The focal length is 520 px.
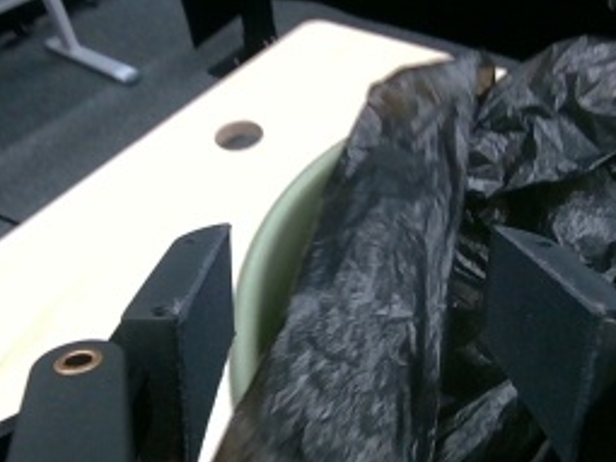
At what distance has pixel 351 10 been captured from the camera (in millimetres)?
1718

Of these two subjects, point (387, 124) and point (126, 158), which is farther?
point (126, 158)

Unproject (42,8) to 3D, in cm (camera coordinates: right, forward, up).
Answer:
(-117.0, 229.2, 98.0)

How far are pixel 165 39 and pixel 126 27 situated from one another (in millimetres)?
234

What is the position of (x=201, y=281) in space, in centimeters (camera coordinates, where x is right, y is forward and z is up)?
(-1.7, 8.2, -0.8)

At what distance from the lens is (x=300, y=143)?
518mm

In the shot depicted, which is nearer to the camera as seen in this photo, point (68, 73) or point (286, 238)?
point (286, 238)

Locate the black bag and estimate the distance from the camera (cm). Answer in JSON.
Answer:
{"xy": [578, 182], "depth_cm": 19.2}

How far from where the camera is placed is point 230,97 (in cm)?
58.0

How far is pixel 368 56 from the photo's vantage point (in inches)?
24.41

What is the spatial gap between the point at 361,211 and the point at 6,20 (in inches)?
100.80

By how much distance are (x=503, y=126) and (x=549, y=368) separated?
0.140 m

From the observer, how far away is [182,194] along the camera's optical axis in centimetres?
48.0

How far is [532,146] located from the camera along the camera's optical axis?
0.196 m

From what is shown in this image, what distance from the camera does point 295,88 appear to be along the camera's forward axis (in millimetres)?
585

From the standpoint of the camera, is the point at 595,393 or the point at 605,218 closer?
the point at 595,393

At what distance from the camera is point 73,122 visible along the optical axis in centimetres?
174.8

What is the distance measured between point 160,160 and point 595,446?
489 millimetres
